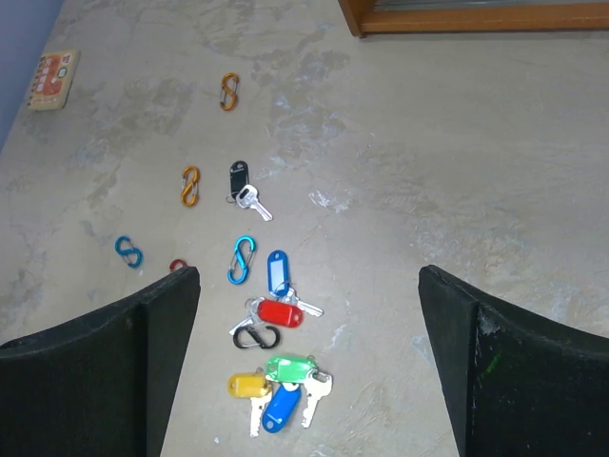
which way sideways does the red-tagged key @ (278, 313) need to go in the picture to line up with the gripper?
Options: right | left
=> right
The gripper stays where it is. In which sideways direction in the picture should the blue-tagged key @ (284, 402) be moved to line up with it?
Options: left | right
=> right
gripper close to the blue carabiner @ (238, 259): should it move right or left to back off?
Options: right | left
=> right
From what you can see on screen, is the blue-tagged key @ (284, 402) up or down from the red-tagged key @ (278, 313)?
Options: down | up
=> down
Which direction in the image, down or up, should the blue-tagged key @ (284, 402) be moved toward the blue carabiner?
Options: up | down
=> up
